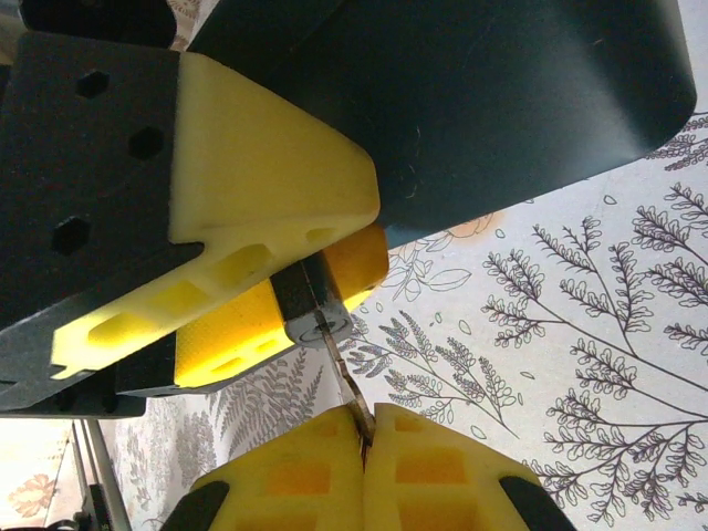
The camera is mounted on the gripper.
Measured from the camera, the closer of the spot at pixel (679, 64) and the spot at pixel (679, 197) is the spot at pixel (679, 64).
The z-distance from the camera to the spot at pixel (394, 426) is eight centimetres.
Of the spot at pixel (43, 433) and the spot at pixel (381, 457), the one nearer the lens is the spot at pixel (381, 457).
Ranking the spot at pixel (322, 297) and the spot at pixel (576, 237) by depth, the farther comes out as the spot at pixel (576, 237).
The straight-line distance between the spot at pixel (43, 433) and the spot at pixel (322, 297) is seventy-six centimetres.
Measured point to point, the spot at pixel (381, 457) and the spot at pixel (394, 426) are one centimetre apart.
